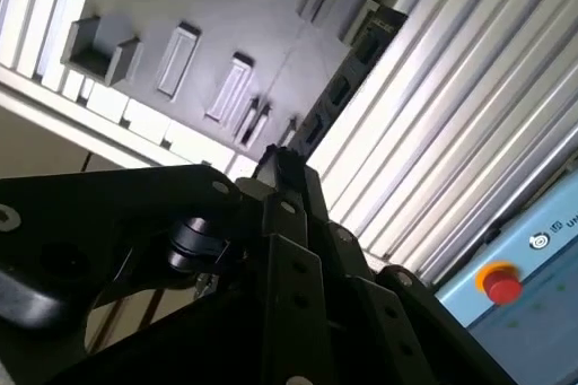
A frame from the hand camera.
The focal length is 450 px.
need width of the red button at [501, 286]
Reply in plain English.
The red button at [501, 286] has a width of 2.9 cm.

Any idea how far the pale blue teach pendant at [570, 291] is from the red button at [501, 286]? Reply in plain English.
The red button at [501, 286] lies at a distance from the pale blue teach pendant at [570, 291] of about 8.8 cm.

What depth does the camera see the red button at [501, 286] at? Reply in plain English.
The red button at [501, 286] lies at roughly 38.0 cm from the camera.

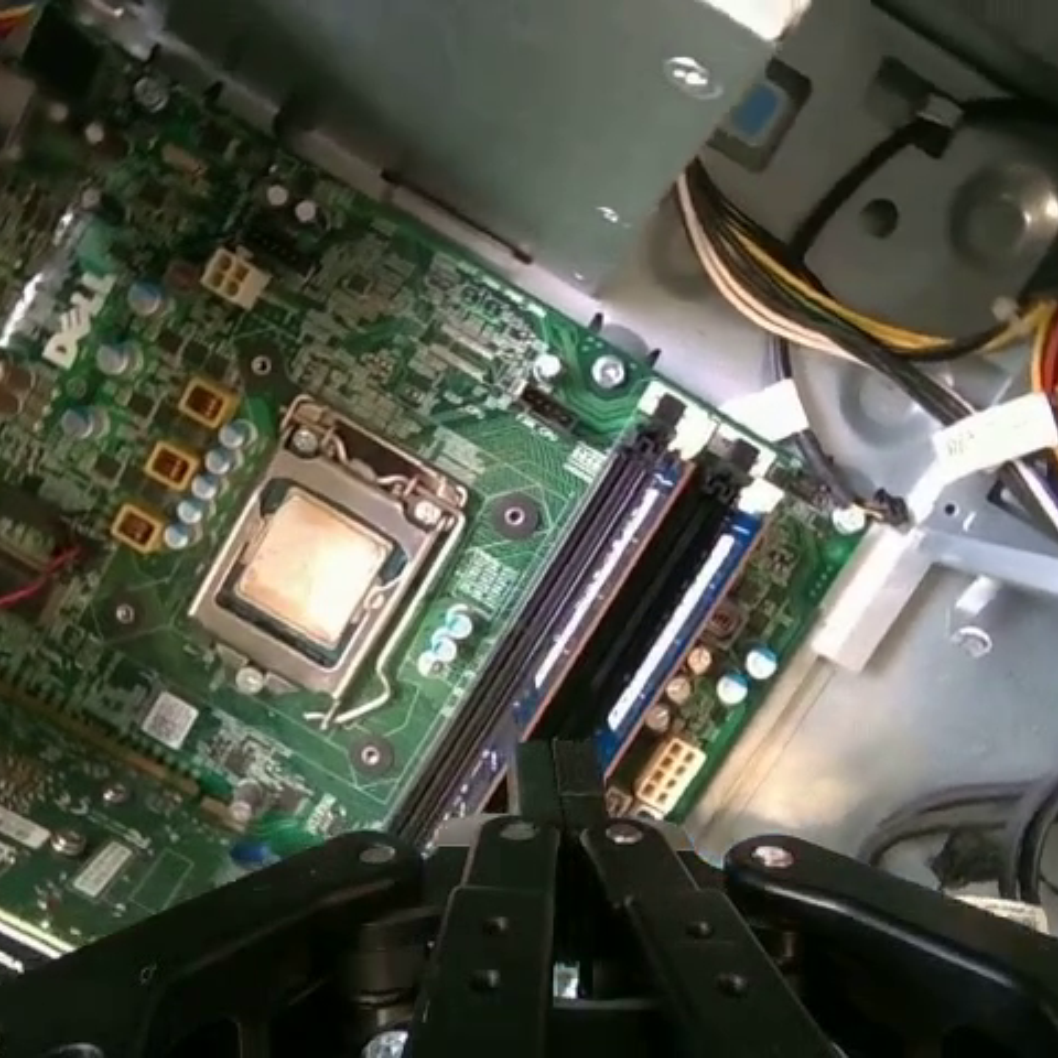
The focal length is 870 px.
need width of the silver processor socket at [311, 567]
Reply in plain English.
The silver processor socket at [311, 567] has a width of 4.9 cm.

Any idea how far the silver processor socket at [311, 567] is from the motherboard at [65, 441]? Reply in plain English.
The motherboard at [65, 441] lies at a distance from the silver processor socket at [311, 567] of about 7.2 cm.

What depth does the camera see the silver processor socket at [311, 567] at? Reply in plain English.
The silver processor socket at [311, 567] lies at roughly 22.2 cm from the camera.

